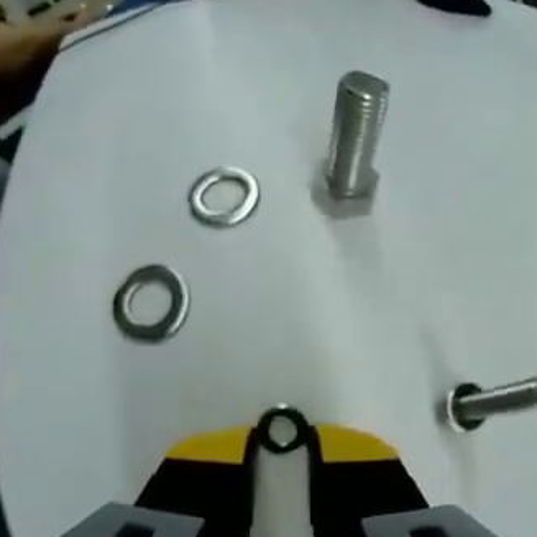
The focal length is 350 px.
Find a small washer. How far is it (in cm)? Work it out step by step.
Pixel: (237, 214)
Endpoints: (189, 197), (258, 197)
Size in pixels = 258 − 189 = 69 px
Actual size ≈ 3.5 cm
Distance from the camera = focal length × actual size / size in pixels = 350 × 3.5 / 69 = 17.8 cm
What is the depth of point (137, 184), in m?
0.179
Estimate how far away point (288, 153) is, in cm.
18.2
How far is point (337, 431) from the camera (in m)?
0.097
